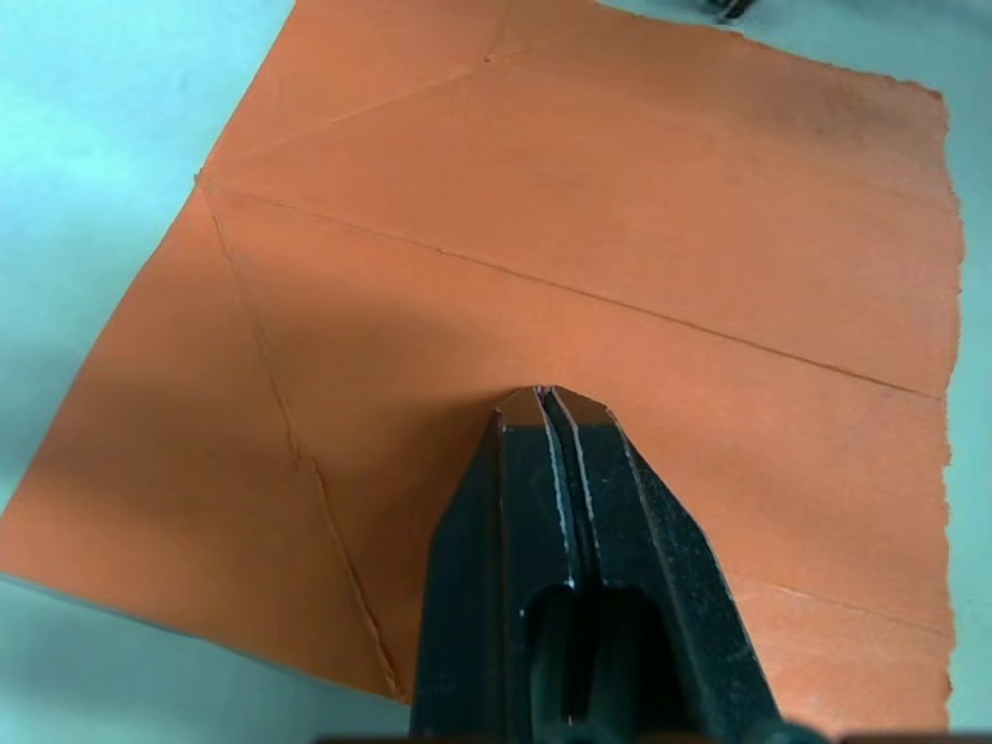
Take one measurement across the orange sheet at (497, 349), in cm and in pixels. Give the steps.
True span ≈ 14.6 cm
Edge pixels: (114, 319), (944, 384)
Apparent span = sqrt((944 - 114)^2 + (384 - 319)^2) = 833 px
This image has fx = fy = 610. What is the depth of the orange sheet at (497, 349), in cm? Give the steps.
Depth = focal length * true span / apparent span = 610 * 14.6 / 833 = 10.7 cm
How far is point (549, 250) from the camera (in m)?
0.110
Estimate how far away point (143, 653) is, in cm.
8.5
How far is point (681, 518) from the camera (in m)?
0.067
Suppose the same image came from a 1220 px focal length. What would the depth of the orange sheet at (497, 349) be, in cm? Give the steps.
Depth = focal length * true span / apparent span = 1220 * 14.6 / 833 = 21.4 cm
